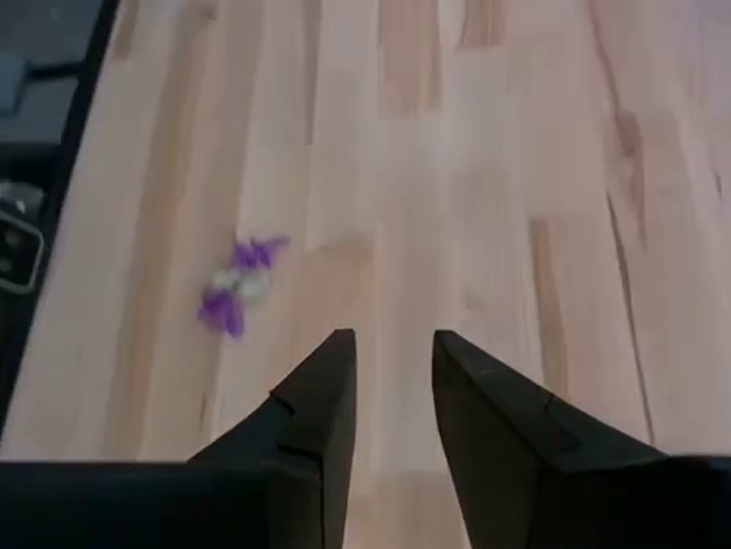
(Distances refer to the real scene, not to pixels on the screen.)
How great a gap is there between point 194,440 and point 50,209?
20.7 centimetres

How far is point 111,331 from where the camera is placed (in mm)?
314

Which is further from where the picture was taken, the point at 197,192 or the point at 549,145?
the point at 197,192

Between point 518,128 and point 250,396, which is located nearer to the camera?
point 250,396

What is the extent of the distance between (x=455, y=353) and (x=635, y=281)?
0.207 meters

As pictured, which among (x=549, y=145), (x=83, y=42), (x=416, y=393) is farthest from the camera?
(x=83, y=42)

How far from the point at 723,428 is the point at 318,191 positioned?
0.244 m

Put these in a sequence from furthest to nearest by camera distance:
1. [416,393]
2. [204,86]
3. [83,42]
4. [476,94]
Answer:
[83,42] > [204,86] > [476,94] > [416,393]

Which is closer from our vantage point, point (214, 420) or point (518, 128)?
point (214, 420)

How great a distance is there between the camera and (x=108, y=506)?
3.3 cm

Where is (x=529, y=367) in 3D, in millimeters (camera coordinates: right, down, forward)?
(82, 47, 256)

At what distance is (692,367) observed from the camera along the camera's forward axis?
24.1cm

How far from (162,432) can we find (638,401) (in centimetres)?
24.8

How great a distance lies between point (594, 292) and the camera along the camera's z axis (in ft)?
0.862

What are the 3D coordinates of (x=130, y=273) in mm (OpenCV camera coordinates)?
(-154, -1, 327)

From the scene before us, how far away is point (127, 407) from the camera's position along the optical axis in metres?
0.293

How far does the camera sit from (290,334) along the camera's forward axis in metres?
0.289

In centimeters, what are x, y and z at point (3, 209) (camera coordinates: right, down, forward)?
(-23.0, -4.1, 31.5)

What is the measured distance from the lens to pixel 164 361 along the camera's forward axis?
0.299 metres

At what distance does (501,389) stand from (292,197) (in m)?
0.262

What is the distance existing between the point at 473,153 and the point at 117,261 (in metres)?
0.240

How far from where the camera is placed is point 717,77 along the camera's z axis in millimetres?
293

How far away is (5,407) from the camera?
30.9 cm
